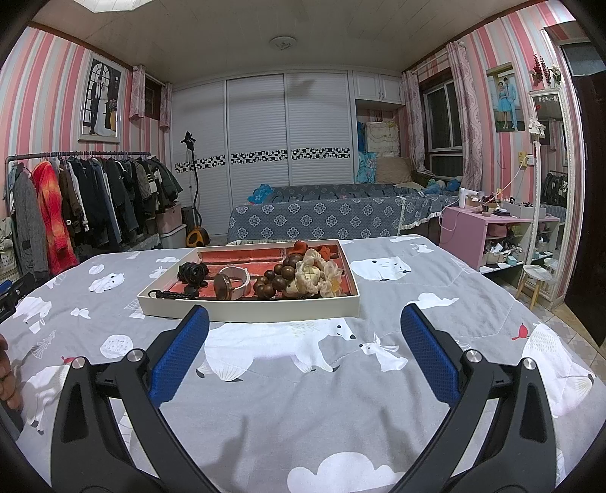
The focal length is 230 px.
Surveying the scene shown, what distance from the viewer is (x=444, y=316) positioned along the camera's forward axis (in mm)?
253

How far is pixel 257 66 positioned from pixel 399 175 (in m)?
2.869

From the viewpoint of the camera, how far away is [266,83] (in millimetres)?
3041

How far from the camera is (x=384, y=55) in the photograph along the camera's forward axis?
2.458 m

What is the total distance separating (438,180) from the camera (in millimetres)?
2696

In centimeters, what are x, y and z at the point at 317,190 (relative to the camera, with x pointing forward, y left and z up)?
(333.3, -21.6, 74.1)

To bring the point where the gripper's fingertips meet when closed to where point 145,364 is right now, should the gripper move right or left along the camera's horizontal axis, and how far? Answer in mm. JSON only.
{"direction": "left", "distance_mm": 55}

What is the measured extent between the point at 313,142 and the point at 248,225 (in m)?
2.317

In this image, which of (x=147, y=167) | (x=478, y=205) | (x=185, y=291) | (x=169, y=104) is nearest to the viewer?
(x=185, y=291)

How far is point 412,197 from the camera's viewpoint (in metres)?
1.706

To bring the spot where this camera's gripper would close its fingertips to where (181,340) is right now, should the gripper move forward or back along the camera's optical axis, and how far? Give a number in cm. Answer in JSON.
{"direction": "back", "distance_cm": 5.1}

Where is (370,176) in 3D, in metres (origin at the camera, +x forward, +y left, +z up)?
(3.515, -1.085, 1.030)

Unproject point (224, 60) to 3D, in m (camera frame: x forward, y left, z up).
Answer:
(2.473, 1.131, 2.604)

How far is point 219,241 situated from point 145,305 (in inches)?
123.53

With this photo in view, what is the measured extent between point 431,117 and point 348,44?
1.661 meters

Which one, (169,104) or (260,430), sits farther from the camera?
(169,104)

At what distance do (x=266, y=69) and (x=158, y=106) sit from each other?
182.3cm

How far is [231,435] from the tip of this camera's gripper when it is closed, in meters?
0.129

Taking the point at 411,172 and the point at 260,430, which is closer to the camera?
the point at 260,430

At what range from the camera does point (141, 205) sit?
75.85 inches

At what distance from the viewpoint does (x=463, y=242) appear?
1.456 m

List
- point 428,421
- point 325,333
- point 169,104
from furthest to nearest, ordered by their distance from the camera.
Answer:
point 169,104 → point 325,333 → point 428,421

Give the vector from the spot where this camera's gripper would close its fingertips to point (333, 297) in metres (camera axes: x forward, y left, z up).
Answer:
(0.177, -0.040, -0.038)

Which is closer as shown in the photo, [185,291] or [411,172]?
[185,291]

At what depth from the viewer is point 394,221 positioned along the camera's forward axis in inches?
65.76

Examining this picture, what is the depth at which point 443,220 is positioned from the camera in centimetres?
165.8

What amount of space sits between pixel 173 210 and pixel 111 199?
1.383 meters
